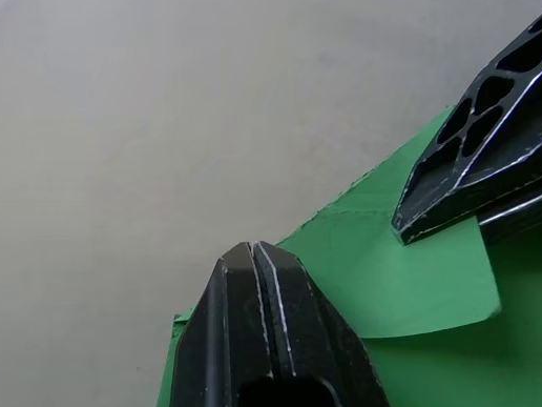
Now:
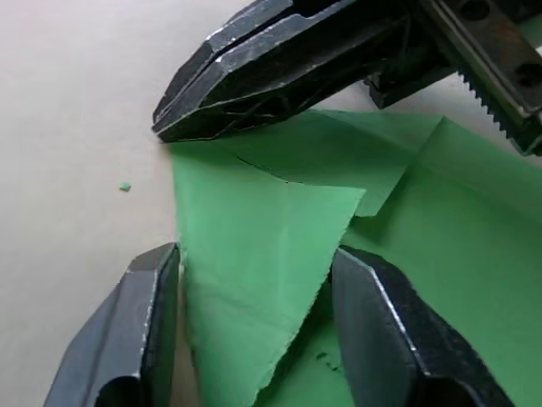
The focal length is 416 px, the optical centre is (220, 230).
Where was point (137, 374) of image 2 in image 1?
on the gripper
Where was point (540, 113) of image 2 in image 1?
out of view
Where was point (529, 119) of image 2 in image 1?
out of view
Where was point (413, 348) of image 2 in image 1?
on the gripper
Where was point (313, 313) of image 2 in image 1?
on the gripper
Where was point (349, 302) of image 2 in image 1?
on the gripper
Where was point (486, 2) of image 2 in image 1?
out of view
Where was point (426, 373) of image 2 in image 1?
on the gripper
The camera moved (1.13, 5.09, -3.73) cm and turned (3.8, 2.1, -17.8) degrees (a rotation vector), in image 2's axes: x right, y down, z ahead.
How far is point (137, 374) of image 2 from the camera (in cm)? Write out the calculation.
Same point in image 1: it moves with the camera, so can't triangulate
Depth by eye ≈ 5.9 cm
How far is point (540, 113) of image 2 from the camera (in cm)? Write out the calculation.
Same point in image 1: out of view, so can't triangulate
Depth by eye ≈ 8.7 cm
